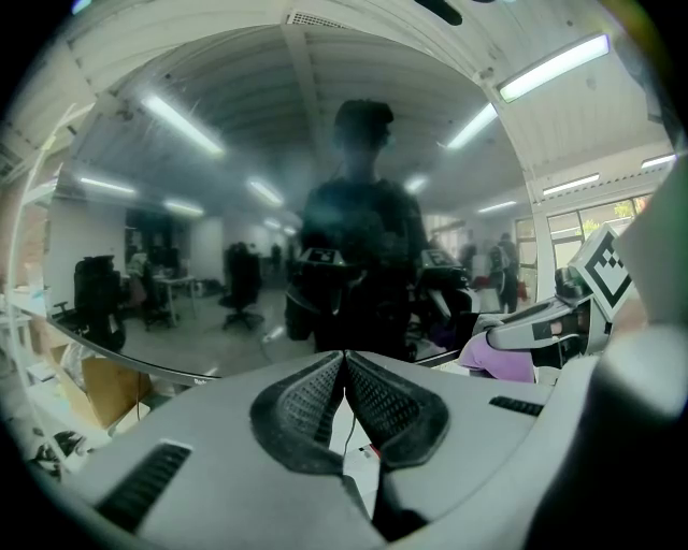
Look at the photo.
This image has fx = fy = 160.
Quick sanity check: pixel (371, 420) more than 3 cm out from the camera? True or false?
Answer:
true
